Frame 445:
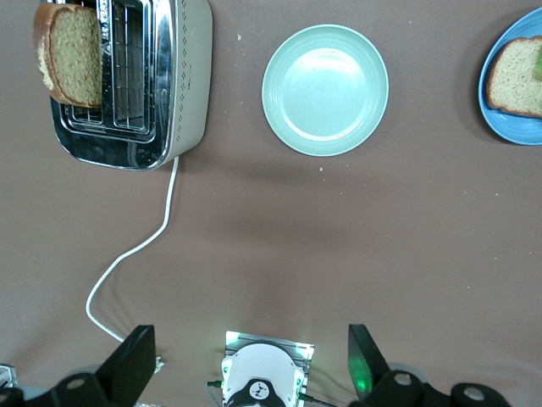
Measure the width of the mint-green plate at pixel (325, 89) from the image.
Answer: 0.199 m
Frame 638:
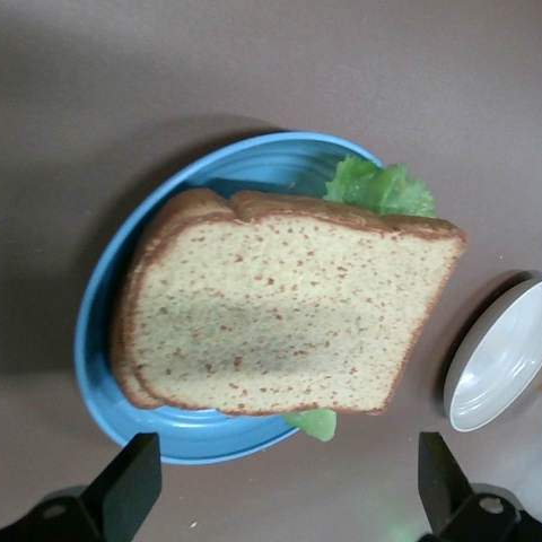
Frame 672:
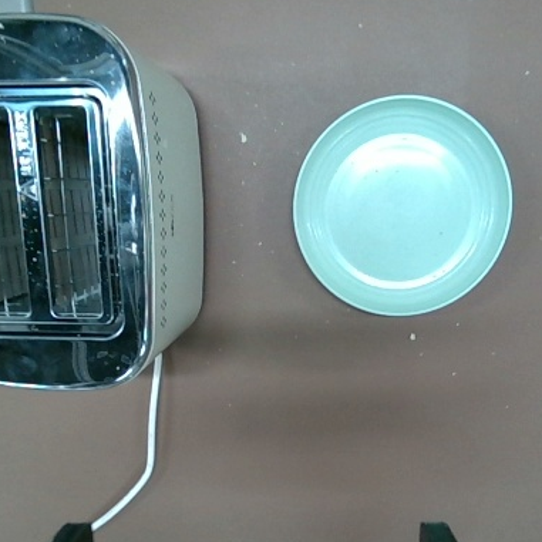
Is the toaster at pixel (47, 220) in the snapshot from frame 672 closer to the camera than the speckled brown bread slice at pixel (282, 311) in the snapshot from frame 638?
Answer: no
